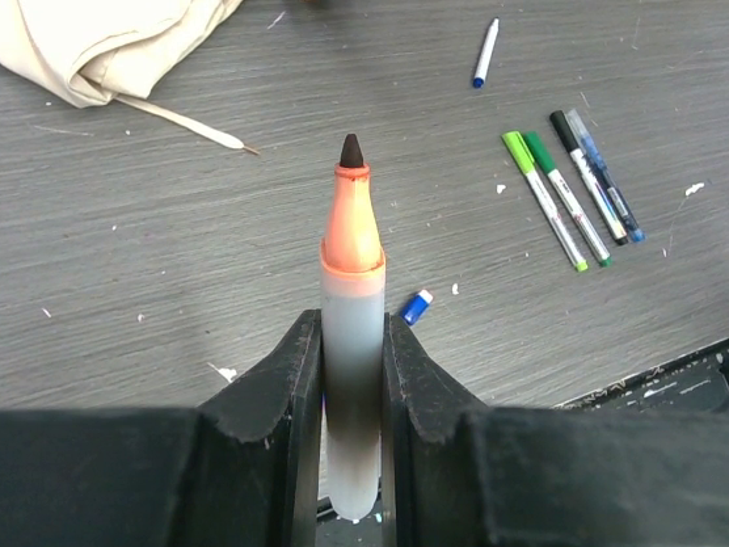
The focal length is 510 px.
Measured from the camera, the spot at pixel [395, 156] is 43.1 centimetres away.
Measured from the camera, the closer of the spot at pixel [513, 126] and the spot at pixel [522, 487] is the spot at pixel [522, 487].
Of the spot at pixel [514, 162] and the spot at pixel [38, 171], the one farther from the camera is the spot at pixel [514, 162].
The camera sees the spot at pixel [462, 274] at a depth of 42.6 centimetres.
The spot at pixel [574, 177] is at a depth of 48.7 centimetres.
